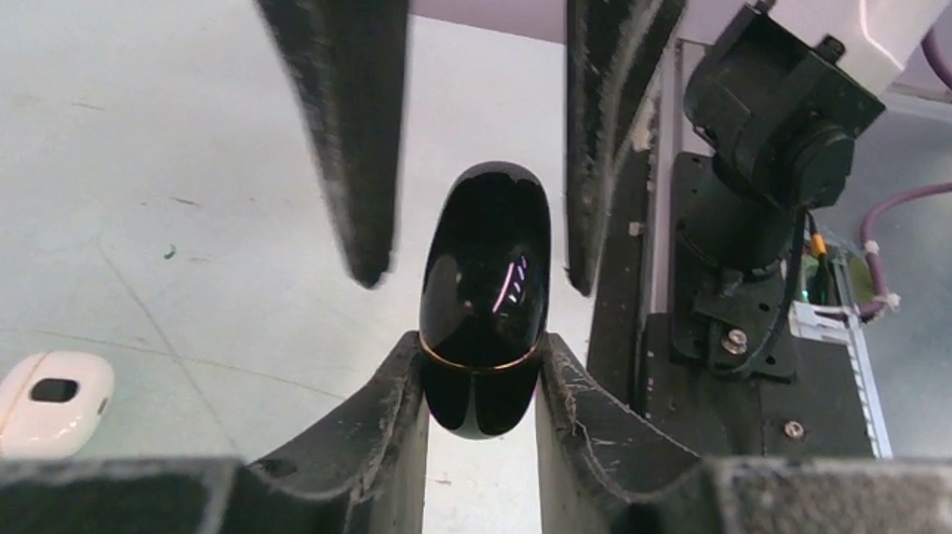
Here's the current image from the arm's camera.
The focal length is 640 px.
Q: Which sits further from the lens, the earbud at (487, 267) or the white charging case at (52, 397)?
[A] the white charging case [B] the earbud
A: A
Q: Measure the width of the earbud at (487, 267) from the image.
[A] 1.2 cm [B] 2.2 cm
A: B
